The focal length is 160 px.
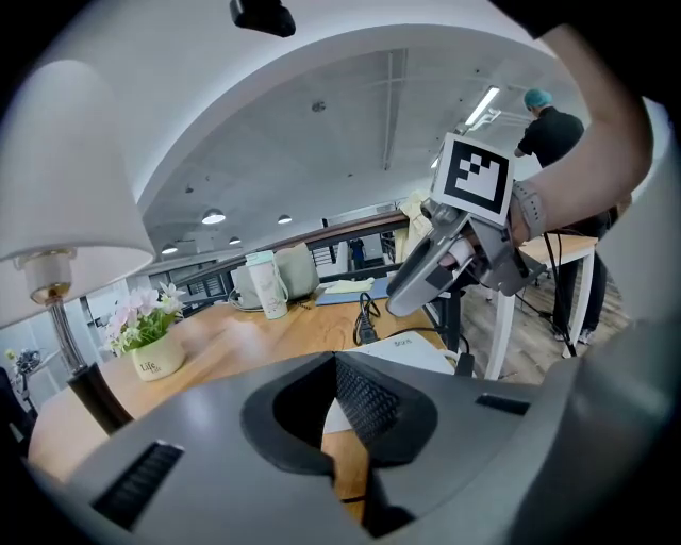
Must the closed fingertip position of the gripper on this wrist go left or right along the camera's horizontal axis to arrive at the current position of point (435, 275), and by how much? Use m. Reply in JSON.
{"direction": "right", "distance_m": 0.085}

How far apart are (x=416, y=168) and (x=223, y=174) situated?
540.2 centimetres

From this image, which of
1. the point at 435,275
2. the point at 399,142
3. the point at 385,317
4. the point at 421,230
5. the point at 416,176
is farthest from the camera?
the point at 416,176

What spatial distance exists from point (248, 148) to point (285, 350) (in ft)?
12.718

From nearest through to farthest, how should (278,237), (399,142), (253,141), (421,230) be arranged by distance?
(421,230) < (253,141) < (399,142) < (278,237)

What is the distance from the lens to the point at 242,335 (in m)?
0.355

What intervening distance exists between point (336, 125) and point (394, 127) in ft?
4.297

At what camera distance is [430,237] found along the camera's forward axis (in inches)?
6.97

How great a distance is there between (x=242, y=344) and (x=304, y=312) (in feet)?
0.593

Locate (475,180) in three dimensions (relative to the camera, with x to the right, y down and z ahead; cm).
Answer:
(10.9, -7.5, 9.6)

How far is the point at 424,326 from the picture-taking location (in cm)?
24.7

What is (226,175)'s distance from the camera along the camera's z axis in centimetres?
297.0

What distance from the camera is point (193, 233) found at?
13.835 feet

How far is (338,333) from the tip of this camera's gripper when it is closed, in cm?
19.3

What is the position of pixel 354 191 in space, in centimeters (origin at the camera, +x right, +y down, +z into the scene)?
(52.7, -278.1, 507.7)

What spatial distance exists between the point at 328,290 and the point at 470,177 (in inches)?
19.03

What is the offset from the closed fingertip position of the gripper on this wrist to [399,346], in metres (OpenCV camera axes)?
(0.063, 0.033, 0.063)

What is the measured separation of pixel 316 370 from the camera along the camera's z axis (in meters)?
0.080

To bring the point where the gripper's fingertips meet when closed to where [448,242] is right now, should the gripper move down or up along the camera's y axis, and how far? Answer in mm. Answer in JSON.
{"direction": "up", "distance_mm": 81}

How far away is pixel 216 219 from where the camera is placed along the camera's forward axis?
9.620ft

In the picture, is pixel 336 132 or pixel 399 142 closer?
pixel 336 132

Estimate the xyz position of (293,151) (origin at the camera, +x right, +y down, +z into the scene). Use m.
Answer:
(-1.047, -2.762, 3.067)

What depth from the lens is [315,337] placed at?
296 millimetres

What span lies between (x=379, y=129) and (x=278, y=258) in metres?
4.065

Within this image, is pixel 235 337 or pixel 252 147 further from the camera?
pixel 252 147

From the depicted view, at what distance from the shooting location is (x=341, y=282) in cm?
59.0
